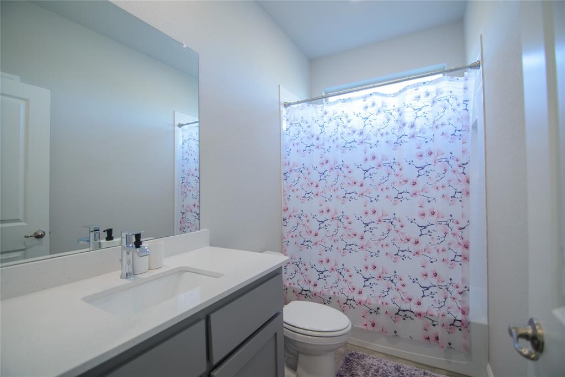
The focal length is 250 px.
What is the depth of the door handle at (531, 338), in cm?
53.4
